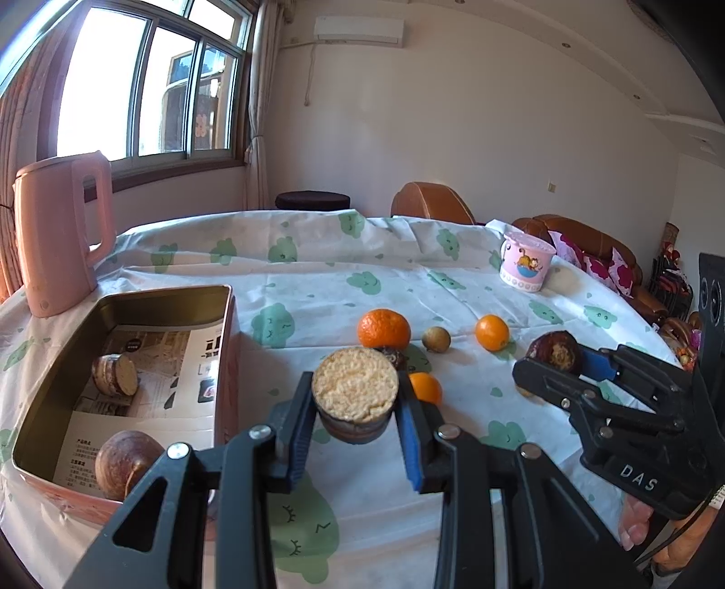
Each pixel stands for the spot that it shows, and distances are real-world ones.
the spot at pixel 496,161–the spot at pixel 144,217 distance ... 279 centimeters
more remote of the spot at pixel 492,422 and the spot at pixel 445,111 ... the spot at pixel 445,111
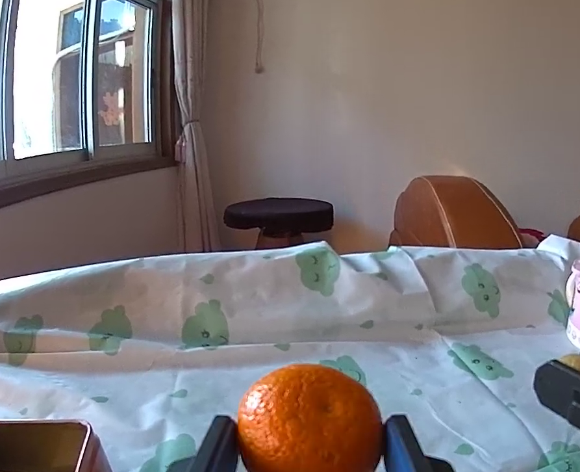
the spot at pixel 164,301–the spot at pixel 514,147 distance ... 249 centimeters
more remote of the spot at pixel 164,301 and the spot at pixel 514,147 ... the spot at pixel 514,147
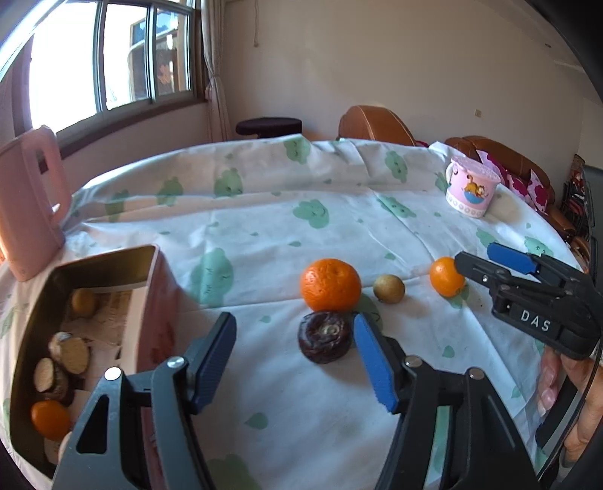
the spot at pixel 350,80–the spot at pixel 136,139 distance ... 198 centimeters
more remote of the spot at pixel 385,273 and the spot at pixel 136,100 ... the spot at pixel 136,100
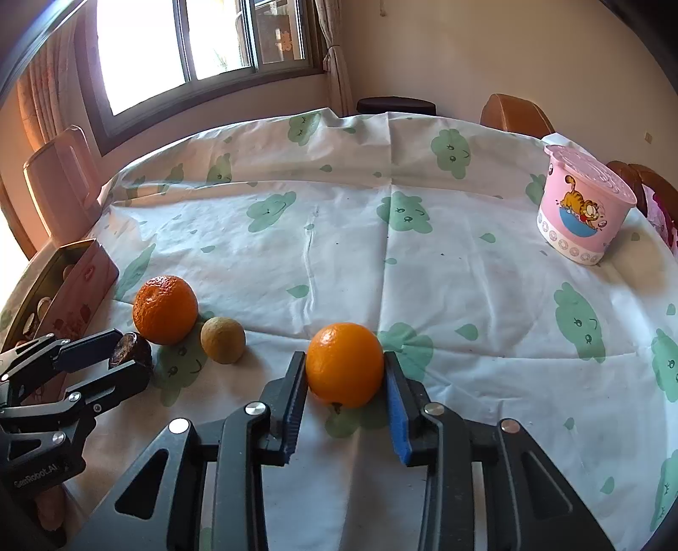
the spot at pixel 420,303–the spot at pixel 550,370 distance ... 9 centimeters
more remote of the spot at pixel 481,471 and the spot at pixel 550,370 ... the spot at pixel 550,370
